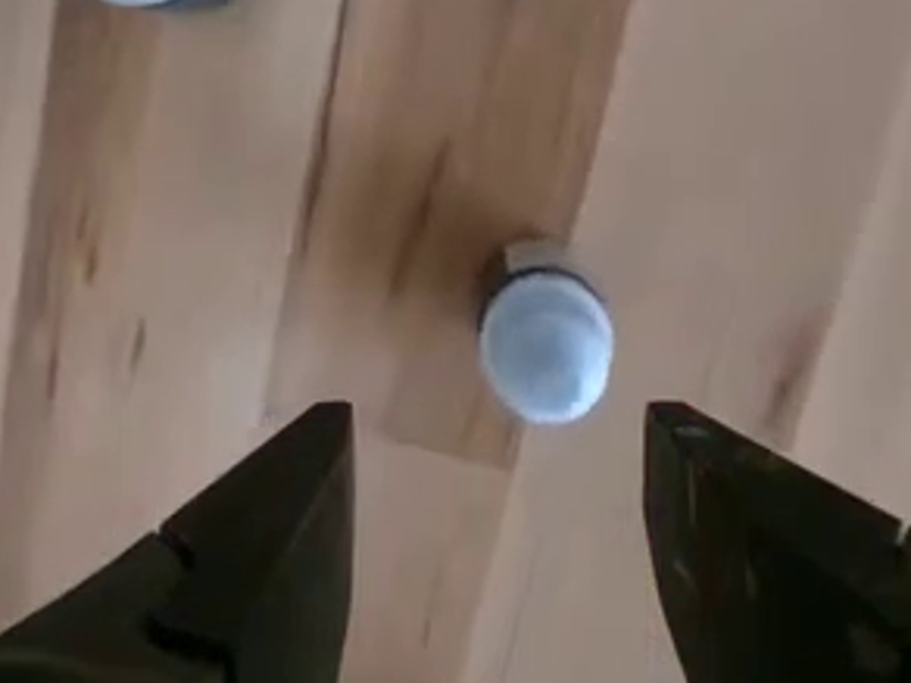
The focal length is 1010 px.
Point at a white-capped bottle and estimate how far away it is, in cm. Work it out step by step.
Position in the image: (550, 338)
Edges: (478, 333), (613, 333)
Size in the image = 613 - 478 = 135 px
Physical size ≈ 1.7 cm
Distance = focal length * physical size / size in the image = 1010 * 1.7 / 135 = 12.7 cm
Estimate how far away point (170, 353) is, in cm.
17.0
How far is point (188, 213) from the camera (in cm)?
16.5
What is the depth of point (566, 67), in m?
0.157
